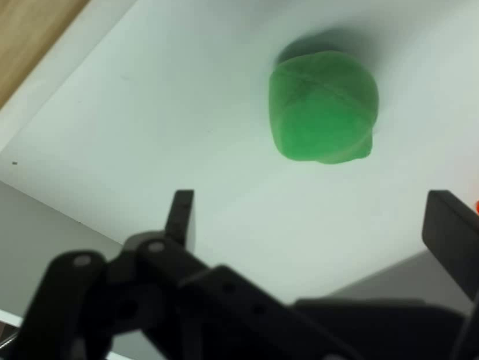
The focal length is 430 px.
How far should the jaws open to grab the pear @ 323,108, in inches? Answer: 2.4 in.
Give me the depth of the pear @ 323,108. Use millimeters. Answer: 224 mm.
